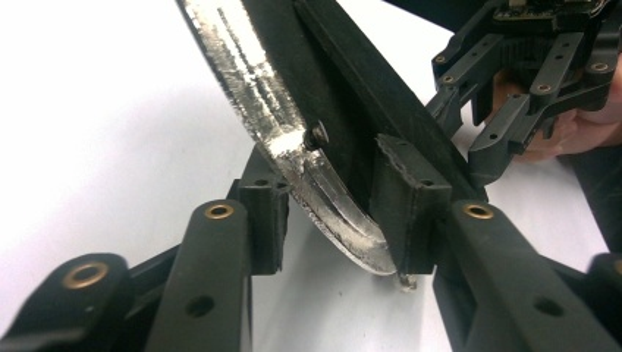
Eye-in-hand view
<question>depth from camera for pixel (285, 301)
Reply in plain English.</question>
<answer>Close to 13.0 cm.</answer>
<question>Pixel (401, 47) closer than pixel (376, 131)? Reply YES or NO.</question>
<answer>NO.</answer>
<question>Which has the lower depth value, pixel (456, 241) or pixel (66, 217)? Reply in plain English.</question>
<answer>The closer one is pixel (456, 241).</answer>
<question>Which is closer to the camera if you compare pixel (330, 135) and pixel (443, 79)? Reply in plain English.</question>
<answer>It looks like pixel (330, 135) is nearer.</answer>
<question>what is distance between pixel (66, 217) and pixel (285, 301)
Reply in plain English.</question>
<answer>9.4 cm</answer>
<question>What's the straight distance from pixel (376, 131) over to pixel (443, 79)? Reply in plain English.</question>
<answer>About 10.8 cm.</answer>
<question>How long would a straight line from pixel (330, 135) to pixel (456, 241) be? Reply in plain English.</question>
<answer>~5.6 cm</answer>
